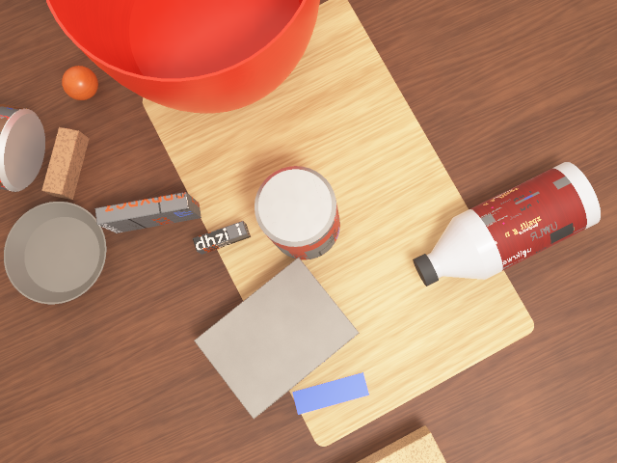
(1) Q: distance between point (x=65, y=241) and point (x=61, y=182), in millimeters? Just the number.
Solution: 62
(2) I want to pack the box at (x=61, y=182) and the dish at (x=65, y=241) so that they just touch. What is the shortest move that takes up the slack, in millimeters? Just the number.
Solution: 6
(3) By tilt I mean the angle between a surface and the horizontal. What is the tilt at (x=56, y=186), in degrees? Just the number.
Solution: 1
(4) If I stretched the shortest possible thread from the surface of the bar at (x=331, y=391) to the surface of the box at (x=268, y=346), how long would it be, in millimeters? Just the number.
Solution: 3
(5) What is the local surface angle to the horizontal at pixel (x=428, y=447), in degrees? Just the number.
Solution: 0
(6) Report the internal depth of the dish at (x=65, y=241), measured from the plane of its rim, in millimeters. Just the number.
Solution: 17
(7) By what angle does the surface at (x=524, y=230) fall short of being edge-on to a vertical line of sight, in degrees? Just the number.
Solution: 73
